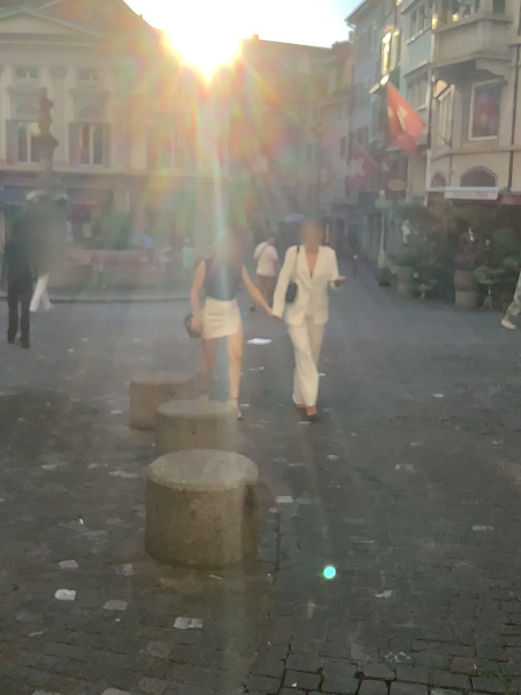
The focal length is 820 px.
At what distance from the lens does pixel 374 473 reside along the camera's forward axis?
493cm

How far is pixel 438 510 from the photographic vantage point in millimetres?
4237

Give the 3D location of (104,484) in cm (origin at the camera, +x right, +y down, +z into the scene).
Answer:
(-84, 73, 444)

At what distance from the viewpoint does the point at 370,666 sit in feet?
8.86

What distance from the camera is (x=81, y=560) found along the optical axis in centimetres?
340

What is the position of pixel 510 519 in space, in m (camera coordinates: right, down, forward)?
(1.25, 0.85, 4.12)

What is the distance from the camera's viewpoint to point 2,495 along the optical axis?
4.14 metres

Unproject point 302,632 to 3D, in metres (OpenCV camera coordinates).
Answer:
(0.15, 0.99, 2.93)

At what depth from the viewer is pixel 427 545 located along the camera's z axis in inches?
148

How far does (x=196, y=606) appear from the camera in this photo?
3076 millimetres

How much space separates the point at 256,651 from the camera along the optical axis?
2.78 meters

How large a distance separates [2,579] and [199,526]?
79 centimetres

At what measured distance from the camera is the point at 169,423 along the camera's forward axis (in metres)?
4.87
